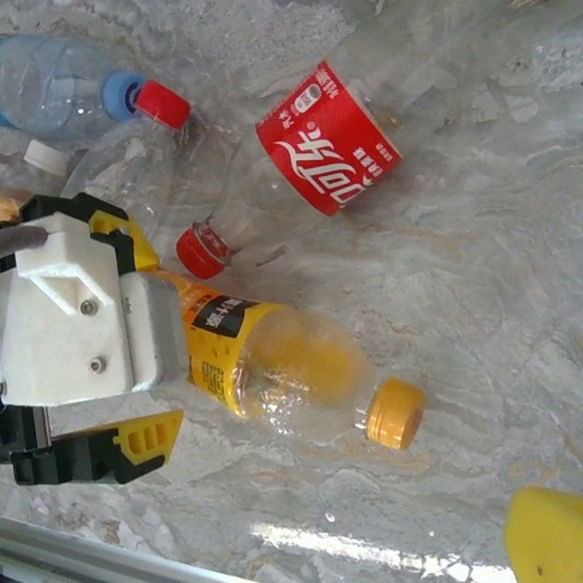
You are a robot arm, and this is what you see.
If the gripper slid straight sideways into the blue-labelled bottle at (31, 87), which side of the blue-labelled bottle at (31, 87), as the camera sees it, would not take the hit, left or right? left
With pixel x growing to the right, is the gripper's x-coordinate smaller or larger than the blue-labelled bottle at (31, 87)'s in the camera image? larger
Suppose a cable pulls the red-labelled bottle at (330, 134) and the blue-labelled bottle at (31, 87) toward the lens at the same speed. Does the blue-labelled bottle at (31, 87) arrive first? no
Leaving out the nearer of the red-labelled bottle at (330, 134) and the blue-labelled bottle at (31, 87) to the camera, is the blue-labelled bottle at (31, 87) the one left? yes
